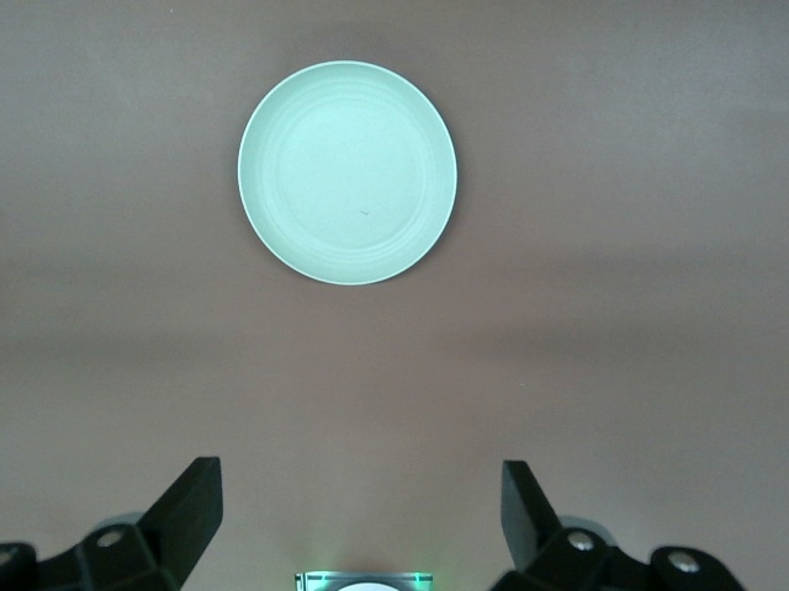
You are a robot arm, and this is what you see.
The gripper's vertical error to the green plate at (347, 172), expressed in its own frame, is 151 mm up.
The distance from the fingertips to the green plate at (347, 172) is 397 mm.
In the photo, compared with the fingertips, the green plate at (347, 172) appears higher.
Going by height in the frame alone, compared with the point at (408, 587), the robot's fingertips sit higher.
